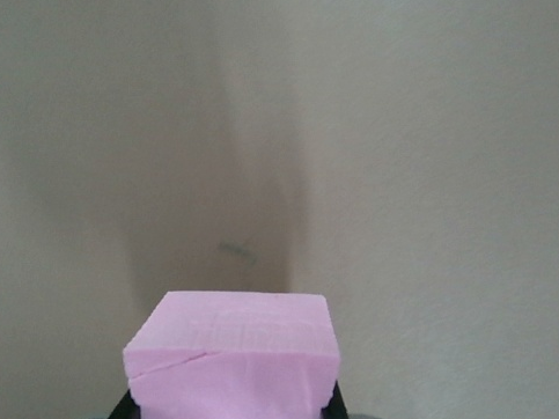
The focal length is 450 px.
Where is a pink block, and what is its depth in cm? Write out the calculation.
Pixel: (232, 372)
Edge pixels: (135, 401), (328, 401)
Span in the image = 328 − 135 = 193 px
Real span ≈ 5.7 cm
Depth = focal length × real span / span in the image = 450 × 5.7 / 193 = 13.3 cm
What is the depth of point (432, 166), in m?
0.209
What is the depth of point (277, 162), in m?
0.215
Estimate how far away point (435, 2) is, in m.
0.197
